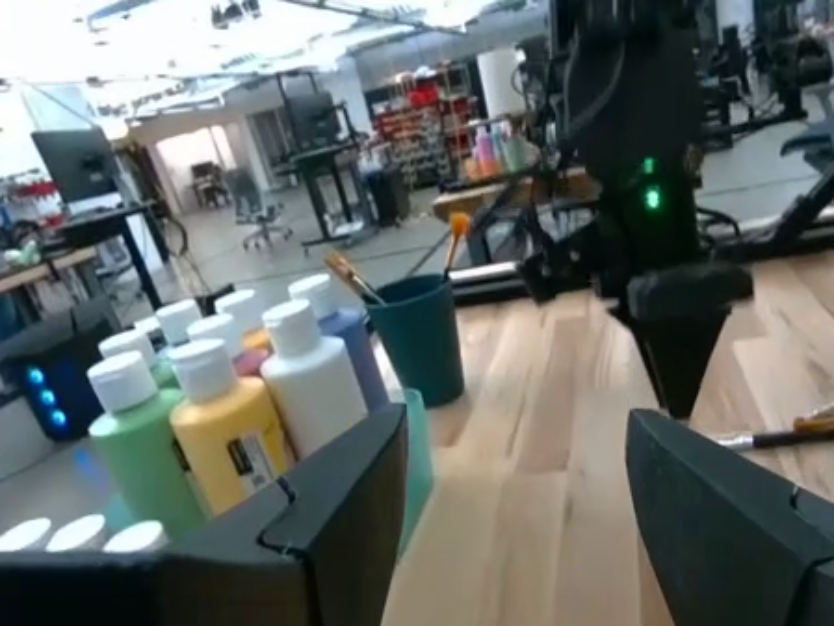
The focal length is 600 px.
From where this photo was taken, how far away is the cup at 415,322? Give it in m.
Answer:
0.475m.
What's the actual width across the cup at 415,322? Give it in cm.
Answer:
5.7cm.
